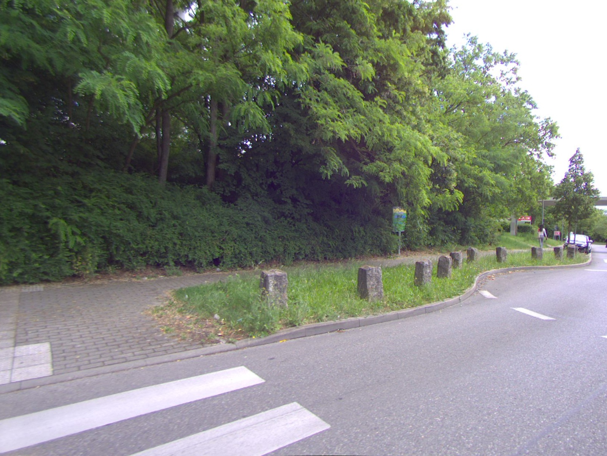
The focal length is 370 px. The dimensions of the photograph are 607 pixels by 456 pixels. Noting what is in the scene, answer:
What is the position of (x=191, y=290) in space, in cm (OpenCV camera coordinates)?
(-193, 104, 664)

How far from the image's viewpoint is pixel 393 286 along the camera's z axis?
713 cm

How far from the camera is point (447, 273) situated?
31.2ft

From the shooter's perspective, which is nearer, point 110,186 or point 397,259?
point 110,186

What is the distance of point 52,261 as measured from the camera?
7204mm

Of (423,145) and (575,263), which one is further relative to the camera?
(575,263)

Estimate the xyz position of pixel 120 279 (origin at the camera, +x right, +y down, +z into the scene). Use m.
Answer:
(-3.55, 0.97, 7.55)

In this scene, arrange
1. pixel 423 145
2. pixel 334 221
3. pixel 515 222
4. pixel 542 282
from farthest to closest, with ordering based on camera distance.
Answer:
pixel 515 222 → pixel 334 221 → pixel 542 282 → pixel 423 145

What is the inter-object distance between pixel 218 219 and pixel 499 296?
274 inches

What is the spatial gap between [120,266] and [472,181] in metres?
14.8

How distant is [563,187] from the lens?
24.2 meters

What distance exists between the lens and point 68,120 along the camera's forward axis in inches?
352

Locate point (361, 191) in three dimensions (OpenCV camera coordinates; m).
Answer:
(2.14, -1.28, 13.59)

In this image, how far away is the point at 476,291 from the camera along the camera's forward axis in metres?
8.62

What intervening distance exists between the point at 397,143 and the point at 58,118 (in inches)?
316

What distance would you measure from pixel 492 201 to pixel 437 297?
59.8ft

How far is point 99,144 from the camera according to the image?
10041 mm

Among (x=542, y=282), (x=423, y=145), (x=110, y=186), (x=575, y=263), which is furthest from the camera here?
(x=575, y=263)

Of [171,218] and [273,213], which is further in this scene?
[273,213]

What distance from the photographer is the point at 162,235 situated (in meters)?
8.56

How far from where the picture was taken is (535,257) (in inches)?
583

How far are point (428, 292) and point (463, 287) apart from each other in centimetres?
174

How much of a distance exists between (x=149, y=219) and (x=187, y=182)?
444 centimetres
